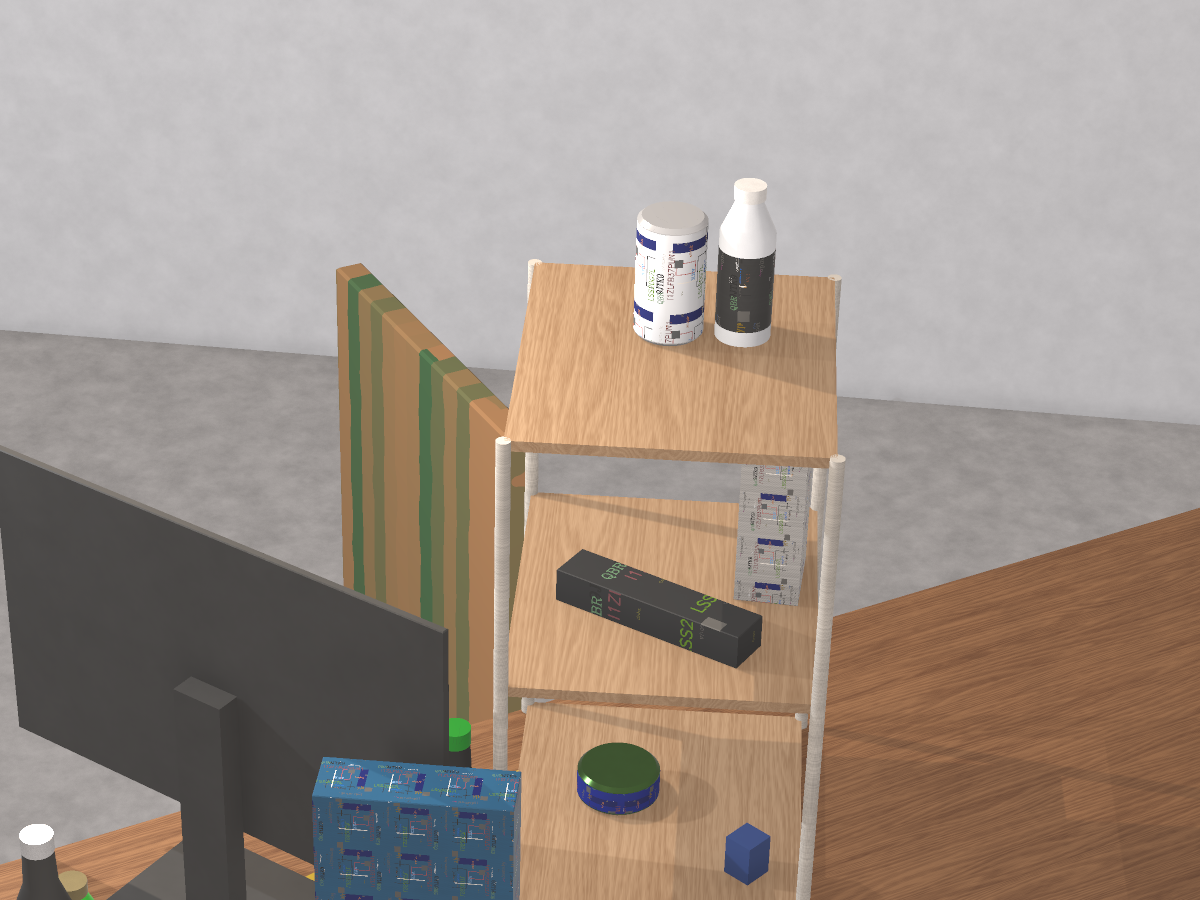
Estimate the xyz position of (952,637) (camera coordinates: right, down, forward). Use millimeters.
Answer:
(398, 212, 3262)

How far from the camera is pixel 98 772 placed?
177.80 inches

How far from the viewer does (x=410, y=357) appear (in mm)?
4013

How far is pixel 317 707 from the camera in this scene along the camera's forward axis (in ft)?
8.510

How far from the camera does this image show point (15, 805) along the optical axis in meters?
4.440

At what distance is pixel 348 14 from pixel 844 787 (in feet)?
8.734

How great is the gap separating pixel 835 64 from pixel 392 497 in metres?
1.492

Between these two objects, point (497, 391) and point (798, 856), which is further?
point (497, 391)

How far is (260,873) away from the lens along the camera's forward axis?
9.366 feet

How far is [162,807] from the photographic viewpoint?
4445mm

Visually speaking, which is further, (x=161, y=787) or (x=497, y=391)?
(x=497, y=391)

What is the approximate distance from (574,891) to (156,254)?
3.005 meters

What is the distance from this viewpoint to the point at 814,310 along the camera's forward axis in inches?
109.02

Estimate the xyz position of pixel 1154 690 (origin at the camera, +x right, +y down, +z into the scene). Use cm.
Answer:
(61.1, 26.5, 318.3)

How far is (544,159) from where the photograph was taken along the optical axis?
5.412 meters
